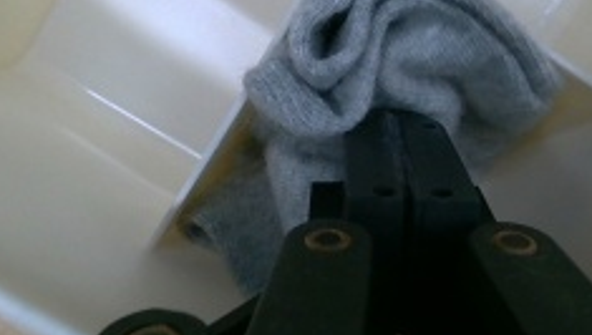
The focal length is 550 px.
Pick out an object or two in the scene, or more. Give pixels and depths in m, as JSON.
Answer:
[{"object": "crumpled grey knit cloth", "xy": [401, 54], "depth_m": 0.090}]

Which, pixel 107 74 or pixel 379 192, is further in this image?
pixel 107 74

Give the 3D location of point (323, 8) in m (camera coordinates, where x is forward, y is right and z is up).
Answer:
(0.090, 0.005, 0.027)

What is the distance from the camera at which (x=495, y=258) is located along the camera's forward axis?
0.065 meters

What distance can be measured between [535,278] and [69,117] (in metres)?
0.112

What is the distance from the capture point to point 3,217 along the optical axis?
0.278 feet

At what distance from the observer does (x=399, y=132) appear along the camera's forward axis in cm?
9.1

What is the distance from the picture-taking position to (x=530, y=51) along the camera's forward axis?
0.279 ft

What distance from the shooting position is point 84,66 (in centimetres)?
14.1

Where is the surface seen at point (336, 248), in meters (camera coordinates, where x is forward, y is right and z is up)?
(0.068, 0.005, -0.010)

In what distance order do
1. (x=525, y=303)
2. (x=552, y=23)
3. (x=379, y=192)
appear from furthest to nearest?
(x=552, y=23)
(x=379, y=192)
(x=525, y=303)

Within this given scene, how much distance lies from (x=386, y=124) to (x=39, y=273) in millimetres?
56

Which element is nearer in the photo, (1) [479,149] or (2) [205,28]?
(1) [479,149]

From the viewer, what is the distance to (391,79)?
0.092 metres

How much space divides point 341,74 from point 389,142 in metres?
0.014

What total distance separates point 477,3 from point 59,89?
0.104 meters

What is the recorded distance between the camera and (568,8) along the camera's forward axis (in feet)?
0.429

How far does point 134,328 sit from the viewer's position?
59 mm
